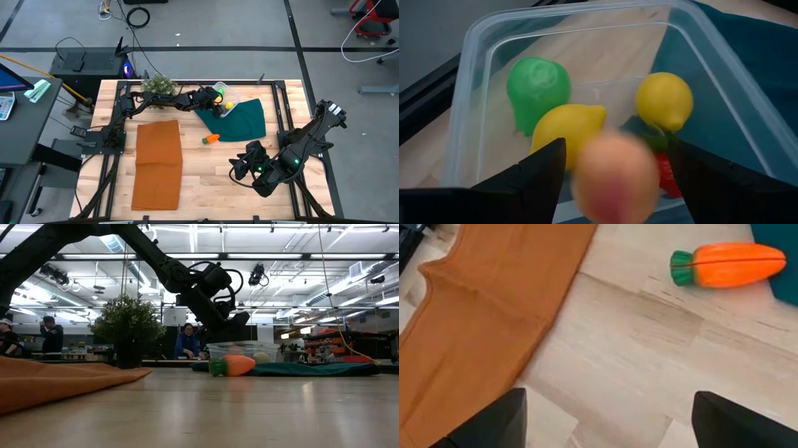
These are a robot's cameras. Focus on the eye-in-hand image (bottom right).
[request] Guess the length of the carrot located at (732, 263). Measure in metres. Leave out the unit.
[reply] 0.092
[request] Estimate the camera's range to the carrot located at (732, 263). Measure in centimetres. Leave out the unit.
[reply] 31.4
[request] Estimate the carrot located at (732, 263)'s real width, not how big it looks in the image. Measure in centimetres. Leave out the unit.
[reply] 3.6
